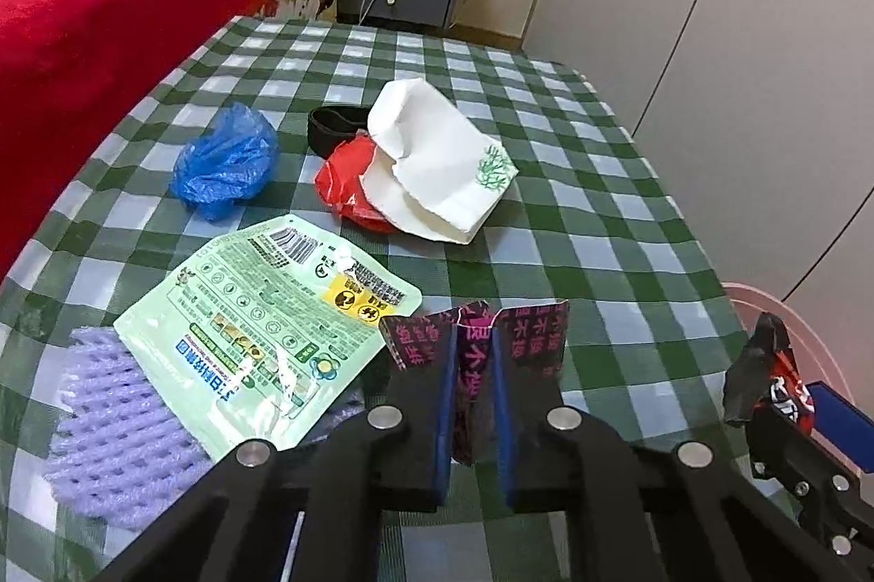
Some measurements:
- I'm about to grab the white paper bag @ column 441, row 165. How wide is it?
- Something like 0.084 m.
- I want to know how far the blue plastic bag @ column 226, row 162 is from the checked table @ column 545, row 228.
- Best guess: 0.205 m.
- Is the checked table nearer the camera than the red bag @ column 344, row 186, or is it the reverse?
- Going with the red bag.
- I want to know how far the green pouch is from the camera.
- I'd say 0.152 m.
- Estimate how far the white paper bag @ column 441, row 165 lies from the red bag @ column 344, row 186 in the physical scene.
- About 0.054 m.
- Please tell me the depth of the blue plastic bag @ column 226, row 162 as seen from the camera.
- I'd say 0.211 m.
